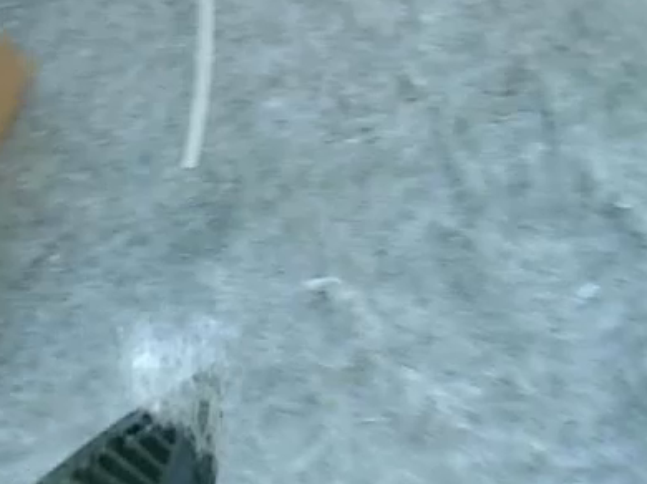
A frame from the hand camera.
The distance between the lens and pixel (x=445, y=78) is 24.6 centimetres.
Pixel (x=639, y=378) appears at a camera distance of 24.5 centimetres.
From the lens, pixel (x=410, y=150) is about 24.5 centimetres away.
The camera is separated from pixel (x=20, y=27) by 24.3 centimetres.
